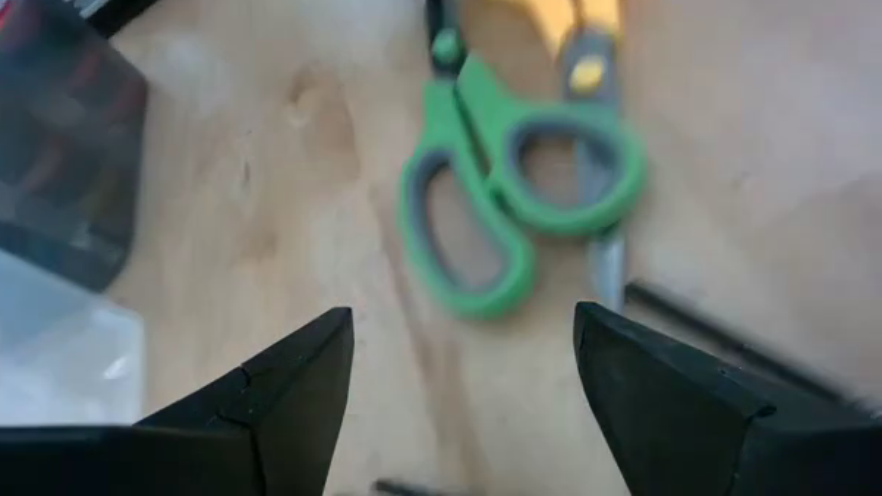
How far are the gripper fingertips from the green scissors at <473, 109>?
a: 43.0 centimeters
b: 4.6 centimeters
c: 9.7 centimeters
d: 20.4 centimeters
c: 9.7 centimeters
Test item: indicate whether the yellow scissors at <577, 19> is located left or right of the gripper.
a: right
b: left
a: right
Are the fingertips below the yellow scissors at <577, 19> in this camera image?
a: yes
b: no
a: yes
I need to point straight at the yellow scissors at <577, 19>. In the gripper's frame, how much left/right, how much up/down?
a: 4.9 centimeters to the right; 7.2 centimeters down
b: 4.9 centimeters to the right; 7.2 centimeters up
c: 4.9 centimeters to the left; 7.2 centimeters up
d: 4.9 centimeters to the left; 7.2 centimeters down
b: 4.9 centimeters to the right; 7.2 centimeters up
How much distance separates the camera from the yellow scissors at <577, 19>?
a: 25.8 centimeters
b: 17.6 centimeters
b: 17.6 centimeters
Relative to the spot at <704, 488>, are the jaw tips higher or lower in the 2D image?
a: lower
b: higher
b: higher
